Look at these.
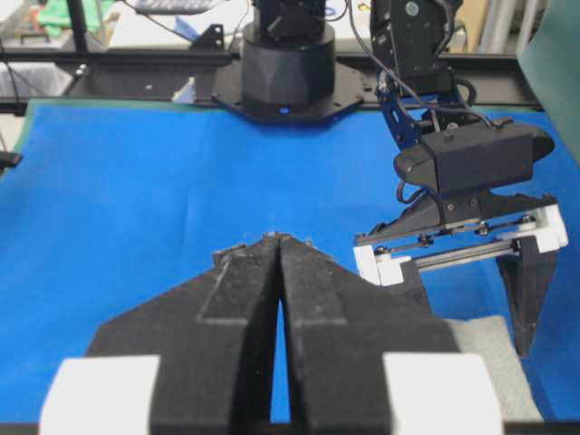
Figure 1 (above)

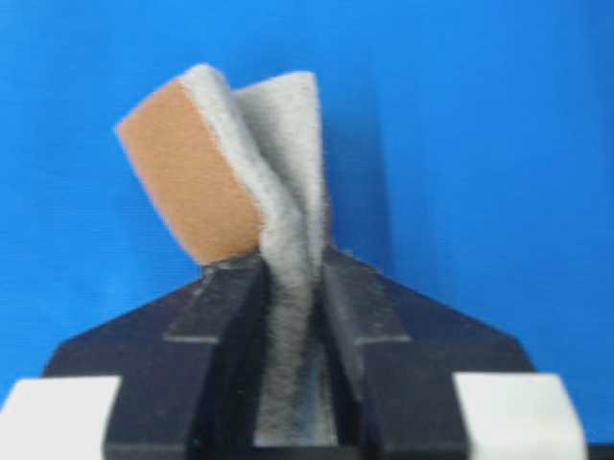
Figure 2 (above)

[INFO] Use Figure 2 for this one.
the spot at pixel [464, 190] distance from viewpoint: 19.6 cm
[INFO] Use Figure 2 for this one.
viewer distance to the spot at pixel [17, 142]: 18.6 cm
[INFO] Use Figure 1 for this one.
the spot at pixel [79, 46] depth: 93.6 cm
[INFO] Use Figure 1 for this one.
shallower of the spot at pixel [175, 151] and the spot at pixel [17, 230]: the spot at pixel [17, 230]
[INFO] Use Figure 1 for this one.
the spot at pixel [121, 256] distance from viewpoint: 55.7 cm
